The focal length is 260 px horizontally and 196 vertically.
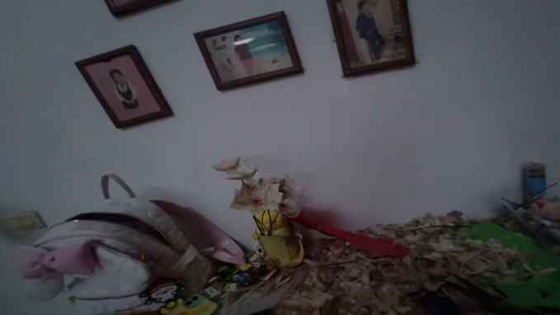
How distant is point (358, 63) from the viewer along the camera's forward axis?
558 millimetres

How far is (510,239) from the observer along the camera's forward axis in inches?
18.27

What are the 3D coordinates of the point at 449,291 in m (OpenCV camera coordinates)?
(0.290, 0.306, 0.380)

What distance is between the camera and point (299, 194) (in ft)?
1.46

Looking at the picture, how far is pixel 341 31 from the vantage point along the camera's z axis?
55.2 cm

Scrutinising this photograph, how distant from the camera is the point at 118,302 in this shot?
512mm

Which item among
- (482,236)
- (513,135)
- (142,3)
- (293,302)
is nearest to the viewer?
(293,302)

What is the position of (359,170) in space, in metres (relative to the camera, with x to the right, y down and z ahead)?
(0.199, 0.046, 0.618)

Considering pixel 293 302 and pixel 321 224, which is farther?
pixel 321 224

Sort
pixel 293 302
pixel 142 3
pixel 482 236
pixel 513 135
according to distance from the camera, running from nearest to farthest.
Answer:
pixel 293 302 → pixel 482 236 → pixel 513 135 → pixel 142 3

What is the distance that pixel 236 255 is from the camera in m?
0.69

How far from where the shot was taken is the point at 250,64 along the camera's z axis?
23.81 inches

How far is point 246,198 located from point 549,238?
0.64 meters

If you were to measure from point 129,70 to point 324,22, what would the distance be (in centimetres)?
45.6

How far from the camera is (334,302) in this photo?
43.7cm

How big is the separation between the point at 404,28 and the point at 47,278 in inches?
37.36

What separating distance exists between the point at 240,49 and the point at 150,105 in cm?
27.3

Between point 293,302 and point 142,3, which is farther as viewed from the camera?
point 142,3

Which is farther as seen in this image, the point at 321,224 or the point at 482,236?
the point at 321,224

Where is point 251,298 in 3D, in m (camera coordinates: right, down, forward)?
(-0.058, 0.388, 0.509)

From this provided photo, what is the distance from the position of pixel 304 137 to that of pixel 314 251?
38.2 centimetres

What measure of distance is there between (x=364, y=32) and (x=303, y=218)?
0.54 meters

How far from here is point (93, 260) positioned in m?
0.47
